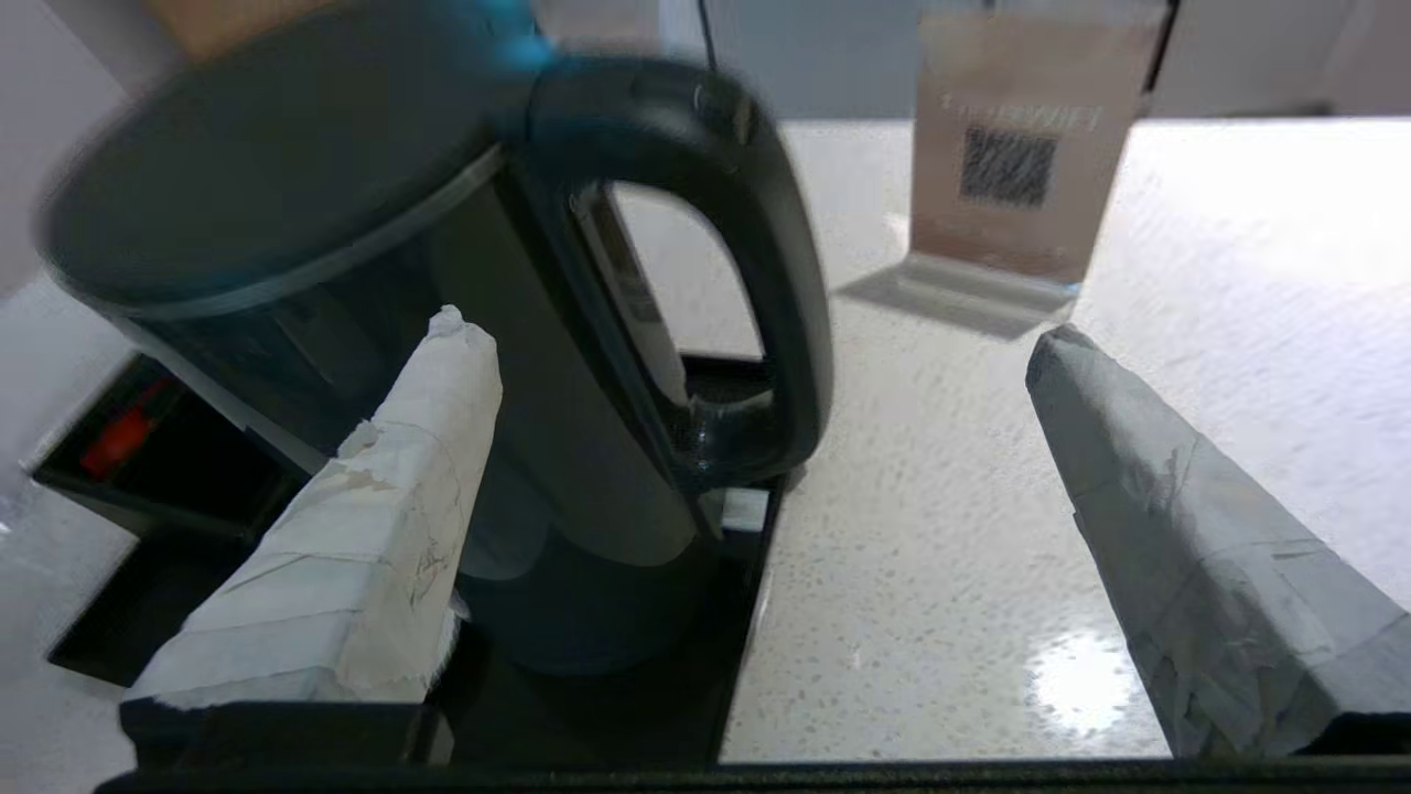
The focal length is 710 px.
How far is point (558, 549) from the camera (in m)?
0.249
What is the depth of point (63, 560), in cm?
41.5
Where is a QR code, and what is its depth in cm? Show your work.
Position in the image: (1006, 156)
Edges: (964, 161), (1049, 173)
Size in the image = √((1049 − 964)² + (173 − 161)²) = 86 px
Actual size ≈ 4.2 cm
Depth = focal length × actual size ÷ size in the image = 710 × 4.2 ÷ 86 = 34.7 cm
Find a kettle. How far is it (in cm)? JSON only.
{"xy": [355, 180], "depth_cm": 15.4}
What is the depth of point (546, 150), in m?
0.163
